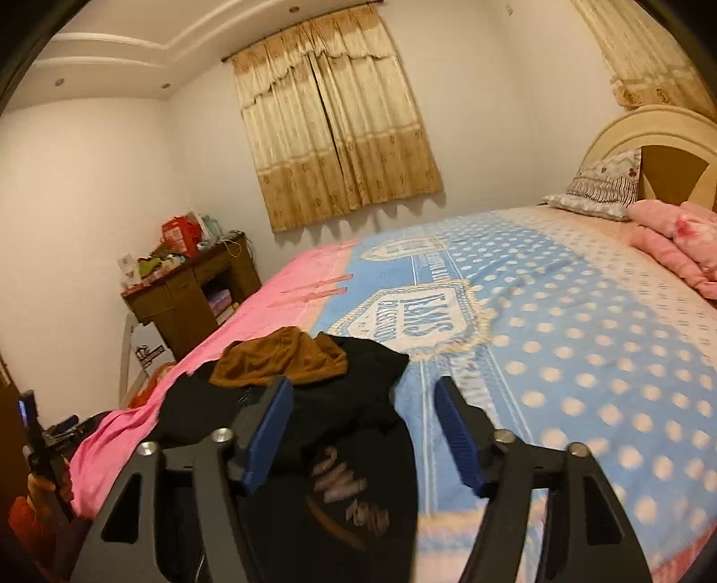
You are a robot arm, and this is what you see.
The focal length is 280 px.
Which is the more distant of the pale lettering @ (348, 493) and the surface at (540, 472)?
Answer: the pale lettering @ (348, 493)
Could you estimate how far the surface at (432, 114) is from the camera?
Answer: around 154.0 centimeters
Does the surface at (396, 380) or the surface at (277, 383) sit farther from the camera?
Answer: the surface at (396, 380)
